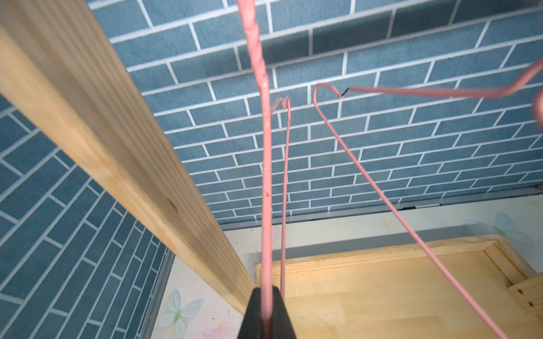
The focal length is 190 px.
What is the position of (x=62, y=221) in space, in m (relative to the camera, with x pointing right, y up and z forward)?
(-0.399, -0.071, 0.372)

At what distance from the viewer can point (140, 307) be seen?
20.57 inches

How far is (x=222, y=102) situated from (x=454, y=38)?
1.315 feet

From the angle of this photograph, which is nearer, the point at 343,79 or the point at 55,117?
the point at 55,117

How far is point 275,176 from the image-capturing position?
1.696 ft

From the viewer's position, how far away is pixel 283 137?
1.418ft

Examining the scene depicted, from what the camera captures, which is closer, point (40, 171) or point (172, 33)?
point (172, 33)

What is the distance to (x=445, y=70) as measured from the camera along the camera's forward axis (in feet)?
1.110

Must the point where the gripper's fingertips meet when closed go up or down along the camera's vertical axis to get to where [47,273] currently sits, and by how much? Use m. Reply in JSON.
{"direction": "down", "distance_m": 0.103}

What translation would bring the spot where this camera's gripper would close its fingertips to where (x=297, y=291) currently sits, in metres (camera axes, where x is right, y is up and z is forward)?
(0.077, -0.199, 0.365)

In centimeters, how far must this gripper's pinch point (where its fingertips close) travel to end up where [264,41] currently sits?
33.8

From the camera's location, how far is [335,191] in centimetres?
55.7

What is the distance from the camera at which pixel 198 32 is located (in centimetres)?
29.9

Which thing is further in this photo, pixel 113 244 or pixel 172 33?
pixel 113 244

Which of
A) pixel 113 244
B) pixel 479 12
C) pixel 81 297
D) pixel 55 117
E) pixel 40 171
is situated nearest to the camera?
pixel 55 117

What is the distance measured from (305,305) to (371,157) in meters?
0.368

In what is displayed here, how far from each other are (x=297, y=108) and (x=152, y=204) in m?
0.343

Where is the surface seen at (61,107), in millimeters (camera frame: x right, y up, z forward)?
(-70, 24, 65)

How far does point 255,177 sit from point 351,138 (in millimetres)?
254

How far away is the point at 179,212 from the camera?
127 millimetres

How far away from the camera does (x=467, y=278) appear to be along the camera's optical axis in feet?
1.378

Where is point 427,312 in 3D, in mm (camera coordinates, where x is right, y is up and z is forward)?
(338, -255, 394)

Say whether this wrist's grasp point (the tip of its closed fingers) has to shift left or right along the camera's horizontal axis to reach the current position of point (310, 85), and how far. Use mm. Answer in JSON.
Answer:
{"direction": "right", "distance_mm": 85}

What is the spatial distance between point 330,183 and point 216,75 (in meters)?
0.380

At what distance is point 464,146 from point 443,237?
0.220 metres

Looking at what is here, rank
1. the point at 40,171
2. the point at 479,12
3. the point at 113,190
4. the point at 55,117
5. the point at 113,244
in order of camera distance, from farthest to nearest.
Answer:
1. the point at 113,244
2. the point at 40,171
3. the point at 479,12
4. the point at 113,190
5. the point at 55,117

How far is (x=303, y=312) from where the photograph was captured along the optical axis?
1.419ft
